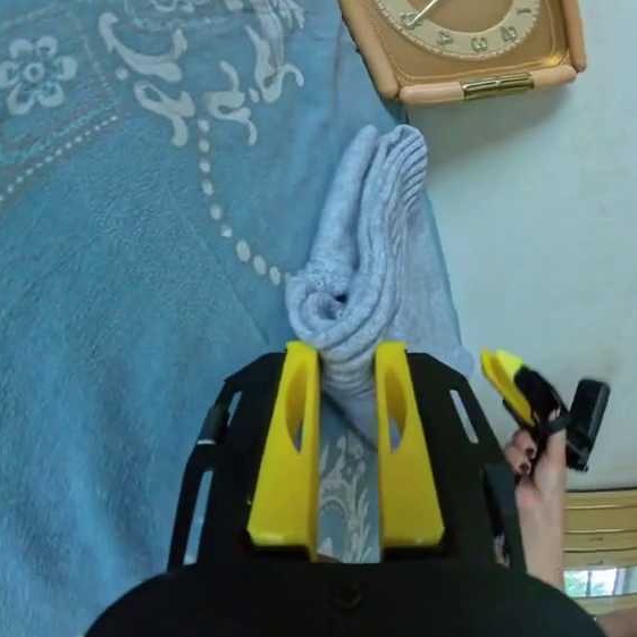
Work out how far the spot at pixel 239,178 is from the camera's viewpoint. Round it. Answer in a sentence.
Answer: In this image, the depth of the spot at pixel 239,178 is roughly 0.21 m.
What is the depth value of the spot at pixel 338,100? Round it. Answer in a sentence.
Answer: The depth at the spot at pixel 338,100 is 0.35 m.
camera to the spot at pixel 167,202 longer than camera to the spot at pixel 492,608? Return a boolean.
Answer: True
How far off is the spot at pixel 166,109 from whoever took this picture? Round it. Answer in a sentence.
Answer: From where the picture was taken, the spot at pixel 166,109 is about 0.16 m away.
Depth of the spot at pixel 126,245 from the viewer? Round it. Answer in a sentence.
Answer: The distance from the camera to the spot at pixel 126,245 is 0.14 m.
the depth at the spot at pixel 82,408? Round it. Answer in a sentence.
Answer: The distance from the camera to the spot at pixel 82,408 comes out to 0.12 m.
